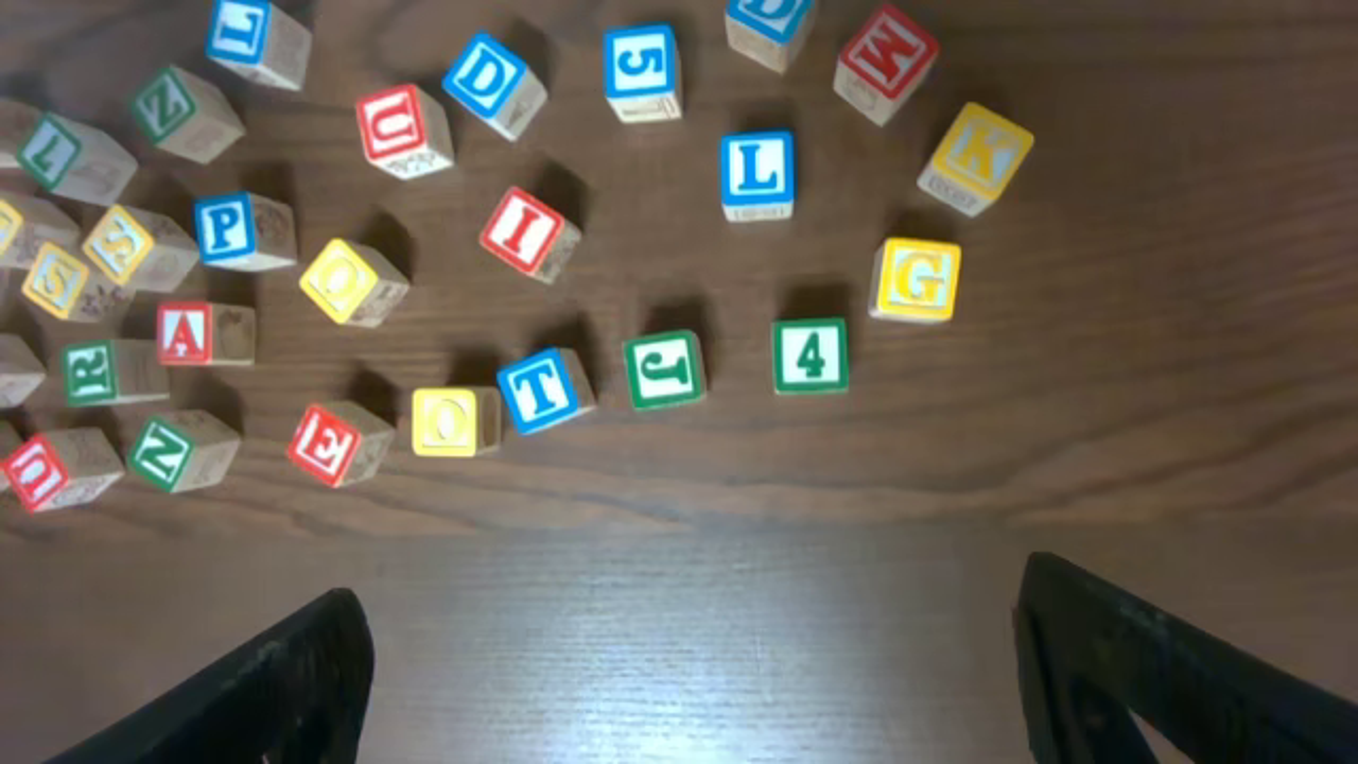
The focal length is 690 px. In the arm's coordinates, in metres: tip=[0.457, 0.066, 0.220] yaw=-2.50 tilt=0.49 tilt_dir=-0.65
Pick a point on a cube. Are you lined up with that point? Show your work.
Cube: pixel (987, 145)
Spot straight below the gripper: (745, 473)
Error right in the picture ≈ 0.099 m
Error up in the picture ≈ 0.136 m
Picture right, in the arm's axes = (cos(yaw), sin(yaw)) = (cos(-2.50), sin(-2.50)) = (-0.801, -0.598)
Picture up, in the arm's axes = (-sin(yaw), cos(yaw)) = (0.598, -0.801)
Move = error right · picture right + error up · picture up = 0.099 · (-0.801, -0.598) + 0.136 · (0.598, -0.801) = (0.002, -0.168) m
Goal = tip + move = (0.457, 0.066) + (0.002, -0.168) = (0.459, -0.102) m
Length of the move = √(0.002² + (-0.168)²) = 0.168 m
Lined up (within 0.02 m)? 0.168 ≥ 0.02, so no
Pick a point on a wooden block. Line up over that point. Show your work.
Wooden block: pixel (181, 107)
Spot straight below the gripper: (745, 473)
Error right in the picture ≈ -0.267 m
Error up in the picture ≈ 0.173 m
Picture right, in the arm's axes = (cos(yaw), sin(yaw)) = (cos(-2.50), sin(-2.50)) = (-0.801, -0.598)
Picture up, in the arm's axes = (-sin(yaw), cos(yaw)) = (0.598, -0.801)
Move = error right · picture right + error up · picture up = -0.267 · (-0.801, -0.598) + 0.173 · (0.598, -0.801) = (0.317, 0.021) m
Goal = tip + move = (0.457, 0.066) + (0.317, 0.021) = (0.774, 0.087) m
Length of the move = √(0.317² + 0.021²) = 0.318 m
Lined up already (within 0.02 m)? 0.318 ≥ 0.02, so no
